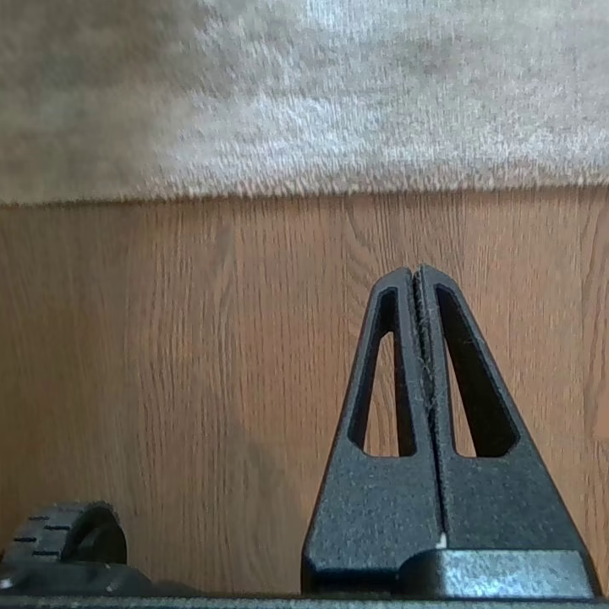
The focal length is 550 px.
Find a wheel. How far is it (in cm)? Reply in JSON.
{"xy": [73, 534], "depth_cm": 50.5}
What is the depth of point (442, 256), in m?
0.585
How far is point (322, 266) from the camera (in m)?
0.591
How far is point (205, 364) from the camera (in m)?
0.598
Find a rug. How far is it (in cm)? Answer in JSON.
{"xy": [95, 100], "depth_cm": 58.9}
